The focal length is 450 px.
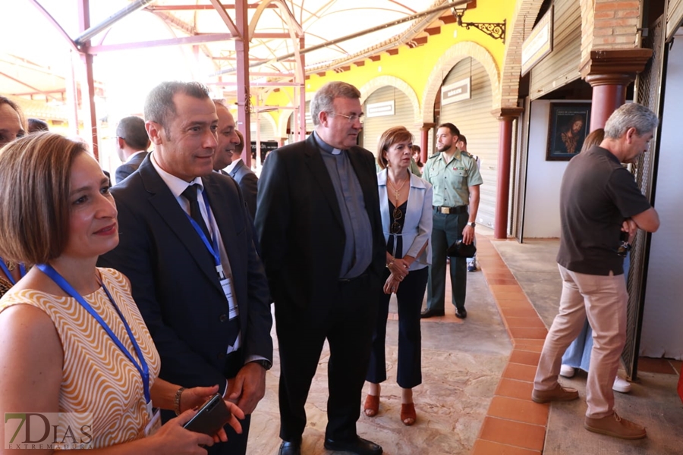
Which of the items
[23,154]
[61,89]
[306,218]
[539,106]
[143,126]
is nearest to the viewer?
[23,154]

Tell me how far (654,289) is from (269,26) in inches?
498

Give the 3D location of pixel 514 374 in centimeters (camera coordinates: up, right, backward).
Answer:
(-101, 119, -312)

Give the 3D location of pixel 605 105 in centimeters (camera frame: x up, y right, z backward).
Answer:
(89, 193, -331)

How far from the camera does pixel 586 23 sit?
3551 millimetres

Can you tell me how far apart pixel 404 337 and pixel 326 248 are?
890 mm

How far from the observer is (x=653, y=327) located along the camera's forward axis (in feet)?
10.6

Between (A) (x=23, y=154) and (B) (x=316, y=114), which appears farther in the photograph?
(B) (x=316, y=114)

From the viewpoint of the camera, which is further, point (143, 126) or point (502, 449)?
point (143, 126)

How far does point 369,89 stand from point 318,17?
295 centimetres

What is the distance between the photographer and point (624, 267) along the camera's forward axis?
10.1 ft

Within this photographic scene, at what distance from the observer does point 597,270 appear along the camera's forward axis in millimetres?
2350

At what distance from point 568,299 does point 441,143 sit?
2307 mm

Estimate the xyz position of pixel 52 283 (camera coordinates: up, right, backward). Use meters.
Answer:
(-0.12, -0.60, -0.94)

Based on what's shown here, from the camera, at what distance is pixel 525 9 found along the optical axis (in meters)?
6.57

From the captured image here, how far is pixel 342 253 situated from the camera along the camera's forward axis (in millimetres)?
2066

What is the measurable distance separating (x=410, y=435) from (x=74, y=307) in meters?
2.02

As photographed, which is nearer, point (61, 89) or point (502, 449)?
point (502, 449)

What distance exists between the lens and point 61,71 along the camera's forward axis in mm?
6066

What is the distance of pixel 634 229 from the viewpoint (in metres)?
2.29

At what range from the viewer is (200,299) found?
137 centimetres

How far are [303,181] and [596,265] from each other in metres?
1.57

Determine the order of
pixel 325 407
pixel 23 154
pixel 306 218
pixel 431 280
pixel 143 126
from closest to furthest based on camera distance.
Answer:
1. pixel 23 154
2. pixel 306 218
3. pixel 325 407
4. pixel 143 126
5. pixel 431 280
